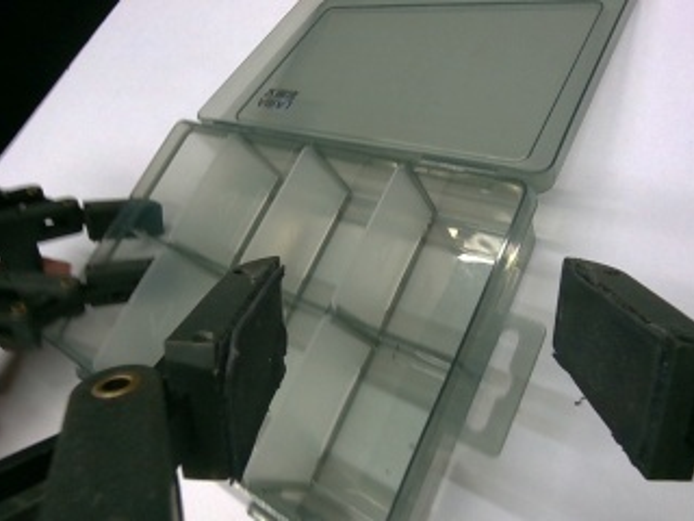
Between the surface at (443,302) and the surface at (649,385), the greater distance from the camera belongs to the surface at (443,302).
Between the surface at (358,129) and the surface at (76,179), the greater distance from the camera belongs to the surface at (76,179).
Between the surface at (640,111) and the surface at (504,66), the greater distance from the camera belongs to the surface at (504,66).
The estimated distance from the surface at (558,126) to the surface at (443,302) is 9.4 centimetres.
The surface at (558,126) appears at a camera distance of 20.2 centimetres.
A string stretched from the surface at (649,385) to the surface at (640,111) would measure 16.4 centimetres.
